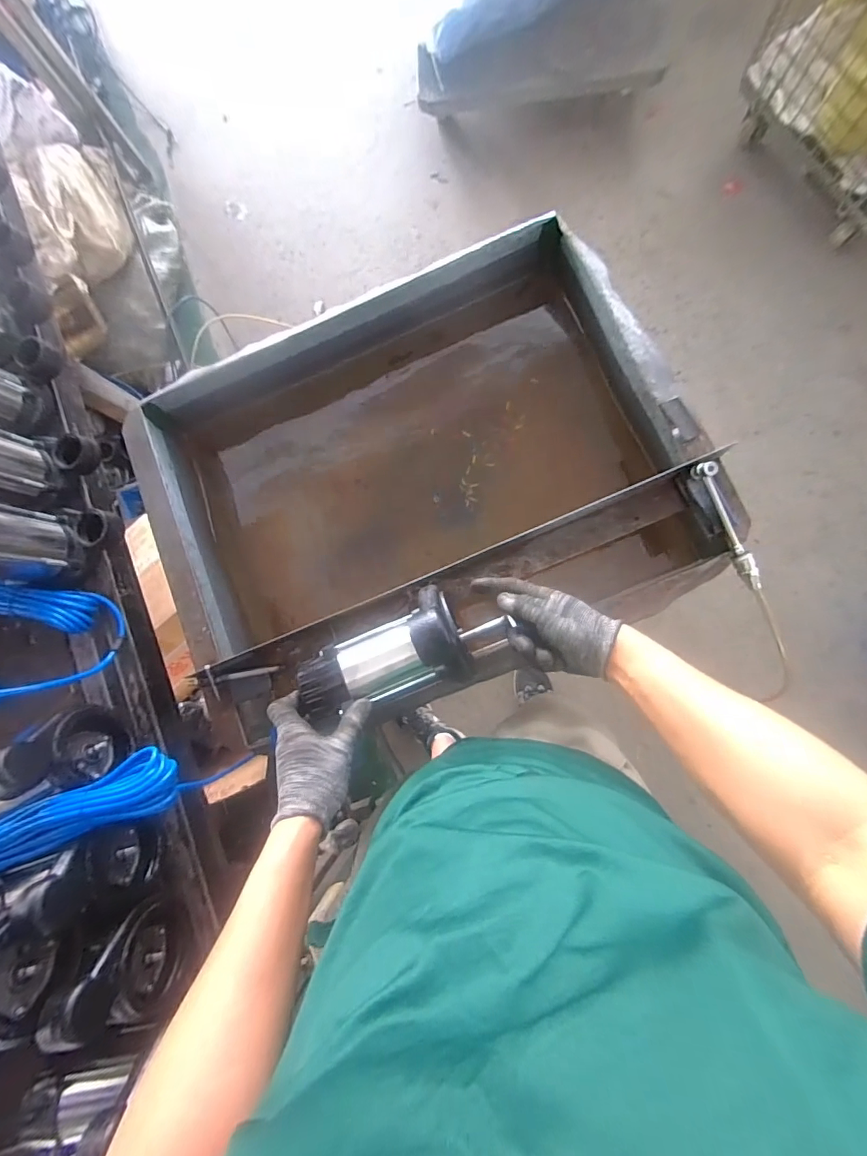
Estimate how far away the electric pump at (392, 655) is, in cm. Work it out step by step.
Edge pixels: (299, 710), (514, 624)
Actual span ~ 26.3 cm
Apparent span = sqrt((514 - 299)**2 + (710 - 624)**2) = 232 px
Focal length ~ 450 px
Distance from the camera = focal length * actual span / apparent span = 450 * 26.3 / 232 = 51.0 cm
